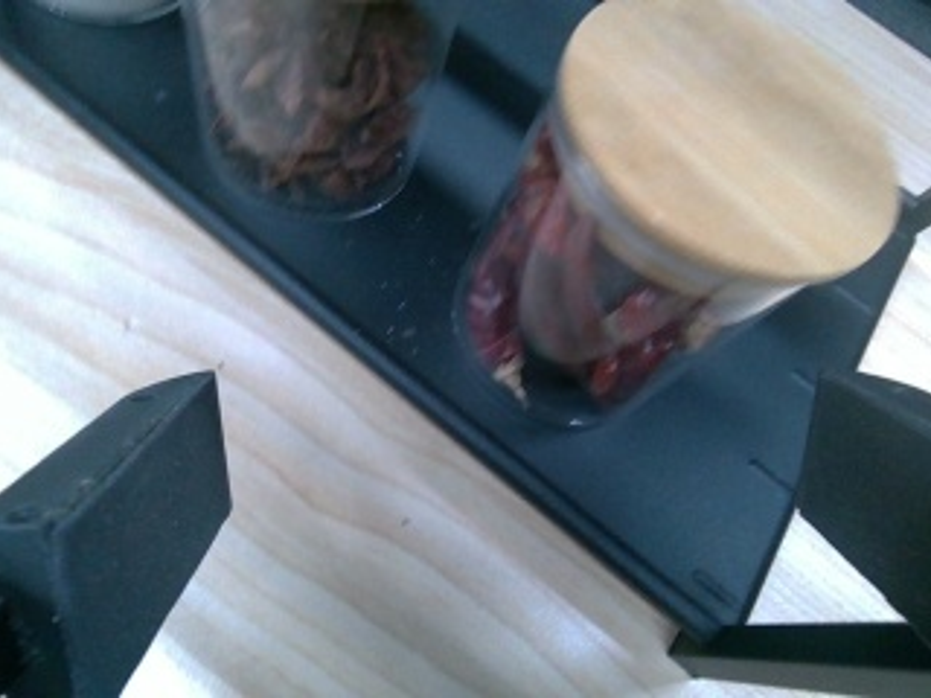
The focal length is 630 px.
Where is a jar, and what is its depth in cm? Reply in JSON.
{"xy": [705, 196], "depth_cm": 10.5}
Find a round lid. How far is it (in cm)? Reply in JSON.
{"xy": [722, 129], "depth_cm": 11.3}
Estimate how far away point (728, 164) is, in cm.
11.0
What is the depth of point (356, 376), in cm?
18.2
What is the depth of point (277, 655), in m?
0.149
